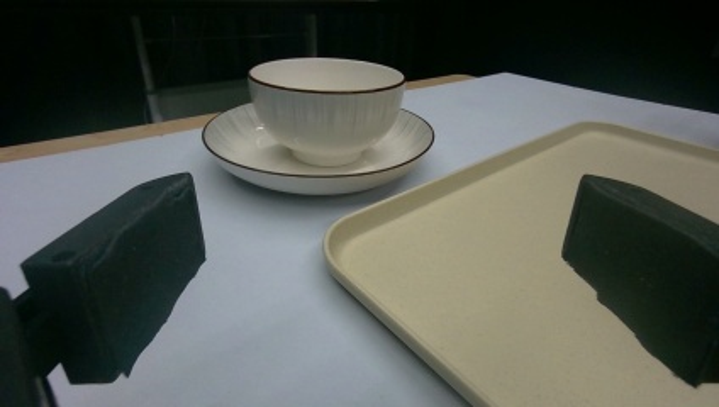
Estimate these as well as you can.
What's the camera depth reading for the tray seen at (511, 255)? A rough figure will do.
approx. 206 mm

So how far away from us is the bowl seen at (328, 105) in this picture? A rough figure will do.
approx. 229 mm

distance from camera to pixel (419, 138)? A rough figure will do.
approx. 305 mm

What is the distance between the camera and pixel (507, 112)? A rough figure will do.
approx. 462 mm

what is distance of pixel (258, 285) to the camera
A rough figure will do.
approx. 179 mm

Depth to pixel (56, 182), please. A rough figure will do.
approx. 263 mm

